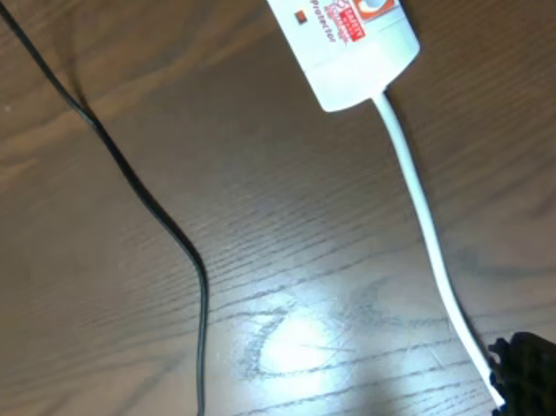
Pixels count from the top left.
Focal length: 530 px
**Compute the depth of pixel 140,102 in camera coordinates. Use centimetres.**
Approximately 35.1 centimetres

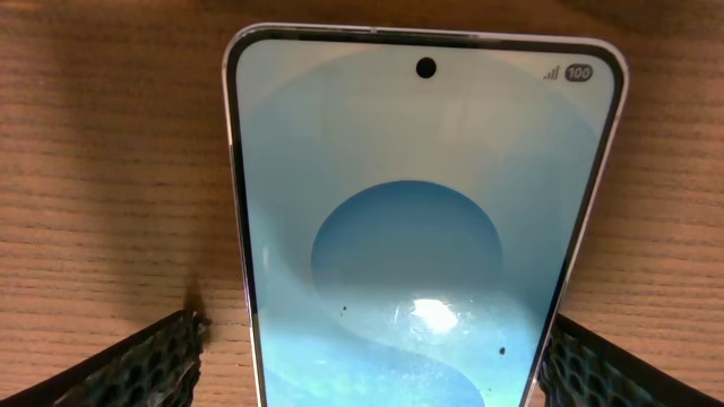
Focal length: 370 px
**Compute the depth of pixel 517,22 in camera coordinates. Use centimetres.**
Approximately 6.7 centimetres

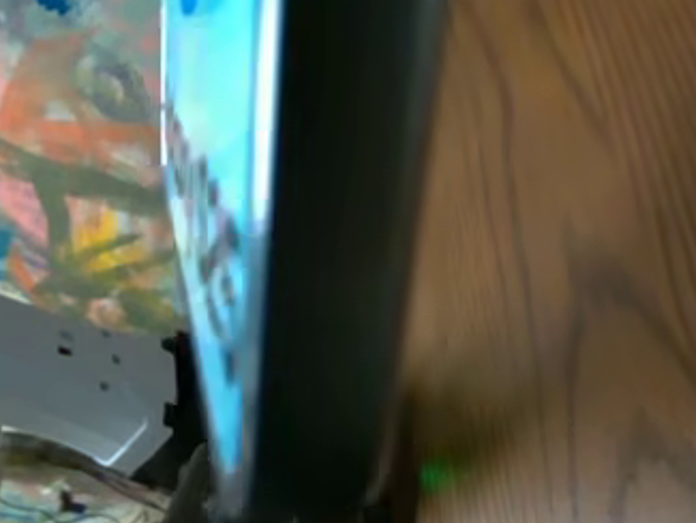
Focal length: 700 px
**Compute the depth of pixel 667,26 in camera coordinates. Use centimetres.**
Approximately 40.5 centimetres

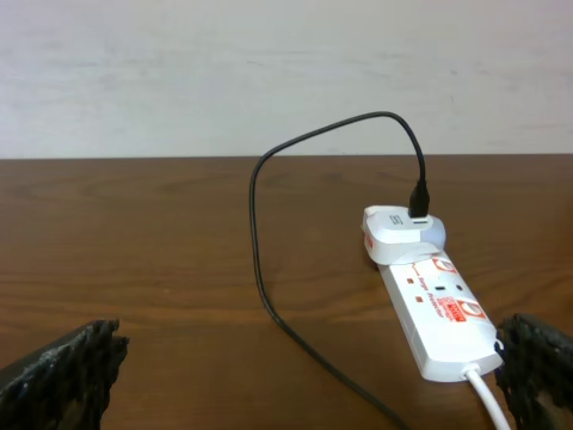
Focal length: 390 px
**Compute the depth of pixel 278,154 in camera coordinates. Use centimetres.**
Approximately 61.7 centimetres

